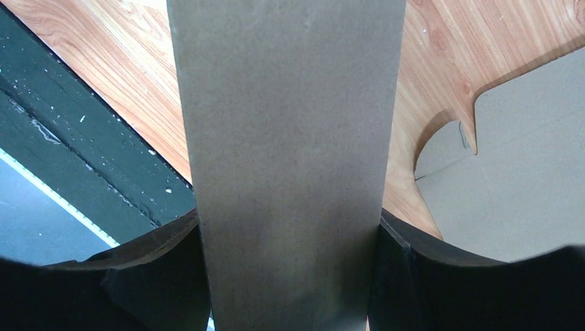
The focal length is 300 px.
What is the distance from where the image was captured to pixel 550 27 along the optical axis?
0.771ft

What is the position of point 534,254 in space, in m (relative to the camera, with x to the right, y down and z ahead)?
(0.266, 0.098, 0.317)

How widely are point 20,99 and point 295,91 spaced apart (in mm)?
330

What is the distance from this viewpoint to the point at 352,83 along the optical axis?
3.10 inches

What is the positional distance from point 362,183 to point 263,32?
51 millimetres

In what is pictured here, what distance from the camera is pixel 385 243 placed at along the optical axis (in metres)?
0.089

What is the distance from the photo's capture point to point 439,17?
0.237 meters

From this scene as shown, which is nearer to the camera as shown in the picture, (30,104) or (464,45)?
(464,45)

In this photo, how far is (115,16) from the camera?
24.9 cm

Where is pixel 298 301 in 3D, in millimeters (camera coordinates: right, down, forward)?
(3, 46, 99)

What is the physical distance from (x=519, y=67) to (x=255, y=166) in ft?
0.909

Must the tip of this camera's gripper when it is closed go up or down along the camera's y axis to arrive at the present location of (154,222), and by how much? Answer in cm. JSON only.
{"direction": "down", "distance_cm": 4.6}

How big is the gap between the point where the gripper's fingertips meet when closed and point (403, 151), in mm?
178

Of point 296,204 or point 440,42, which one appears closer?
point 296,204

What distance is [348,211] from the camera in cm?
9.2

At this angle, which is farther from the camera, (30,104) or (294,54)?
(30,104)

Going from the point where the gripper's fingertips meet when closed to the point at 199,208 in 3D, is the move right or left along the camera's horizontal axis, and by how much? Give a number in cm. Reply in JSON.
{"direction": "left", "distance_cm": 1.9}

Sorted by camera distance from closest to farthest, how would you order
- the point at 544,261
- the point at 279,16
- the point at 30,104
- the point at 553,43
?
the point at 544,261 → the point at 279,16 → the point at 553,43 → the point at 30,104

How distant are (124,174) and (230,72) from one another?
0.928 feet

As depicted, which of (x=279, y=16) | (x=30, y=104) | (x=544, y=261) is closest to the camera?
(x=544, y=261)

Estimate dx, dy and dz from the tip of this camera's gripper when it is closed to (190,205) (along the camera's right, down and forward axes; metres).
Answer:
(-0.100, 0.026, 0.167)

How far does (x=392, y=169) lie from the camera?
0.950 feet

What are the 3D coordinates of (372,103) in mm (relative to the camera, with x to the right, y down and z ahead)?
(23, -17, 82)

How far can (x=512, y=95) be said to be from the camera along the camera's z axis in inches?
9.83

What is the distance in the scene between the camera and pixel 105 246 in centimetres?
33.8

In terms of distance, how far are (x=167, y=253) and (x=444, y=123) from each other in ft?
0.879
